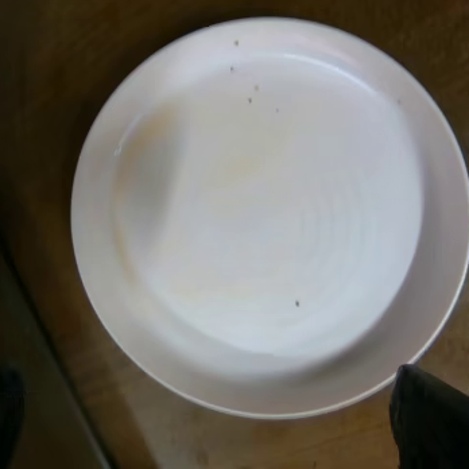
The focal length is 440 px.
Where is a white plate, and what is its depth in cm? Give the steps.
Position in the image: (272, 198)
Endpoints: (271, 19), (271, 417)
Size in the image = 417 - 19 = 398 px
True size ≈ 19.8 cm
Depth = focal length · true size / size in the image = 440 · 19.8 / 398 = 21.9 cm
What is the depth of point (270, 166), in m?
0.227
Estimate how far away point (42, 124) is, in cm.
26.8
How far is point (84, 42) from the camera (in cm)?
25.4
